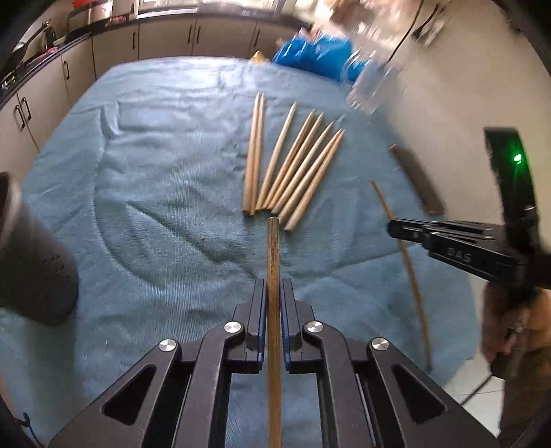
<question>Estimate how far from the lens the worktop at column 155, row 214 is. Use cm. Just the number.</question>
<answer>16.6</answer>
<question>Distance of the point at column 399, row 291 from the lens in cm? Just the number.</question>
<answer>20.2</answer>
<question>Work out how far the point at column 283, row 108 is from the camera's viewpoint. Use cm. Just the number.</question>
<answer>30.7</answer>
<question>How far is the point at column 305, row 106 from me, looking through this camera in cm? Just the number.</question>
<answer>33.2</answer>
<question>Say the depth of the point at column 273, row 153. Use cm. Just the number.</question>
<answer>24.0</answer>
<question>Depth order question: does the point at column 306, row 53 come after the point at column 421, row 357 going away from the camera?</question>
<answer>Yes</answer>
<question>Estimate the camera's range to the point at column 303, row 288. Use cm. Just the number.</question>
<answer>17.4</answer>
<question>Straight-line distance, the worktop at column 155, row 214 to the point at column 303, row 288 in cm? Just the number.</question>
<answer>14.5</answer>
